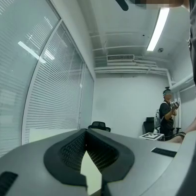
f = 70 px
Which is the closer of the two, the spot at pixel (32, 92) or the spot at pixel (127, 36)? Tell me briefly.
The spot at pixel (32, 92) is the nearer one.
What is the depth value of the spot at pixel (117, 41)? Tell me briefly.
Approximately 1.92 m.
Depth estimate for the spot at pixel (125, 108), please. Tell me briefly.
I'd estimate 2.42 m.
